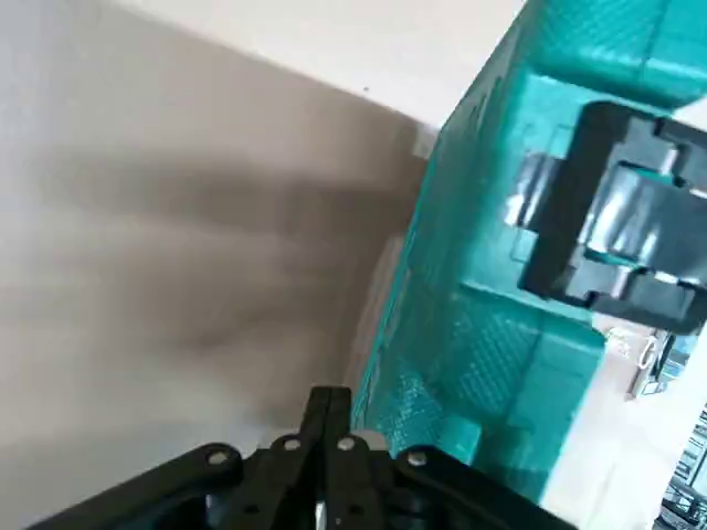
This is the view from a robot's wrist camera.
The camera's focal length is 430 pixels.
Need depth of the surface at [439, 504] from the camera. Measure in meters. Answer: About 0.095 meters
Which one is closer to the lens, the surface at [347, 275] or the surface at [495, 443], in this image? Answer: The surface at [495, 443]
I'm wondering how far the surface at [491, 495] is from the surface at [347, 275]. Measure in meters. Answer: About 0.257 meters
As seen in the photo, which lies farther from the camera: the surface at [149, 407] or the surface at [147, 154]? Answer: The surface at [149, 407]
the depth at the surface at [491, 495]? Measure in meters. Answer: About 0.089 meters
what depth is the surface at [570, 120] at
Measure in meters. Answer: About 0.105 meters
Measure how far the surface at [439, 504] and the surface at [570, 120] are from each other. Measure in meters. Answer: About 0.096 meters
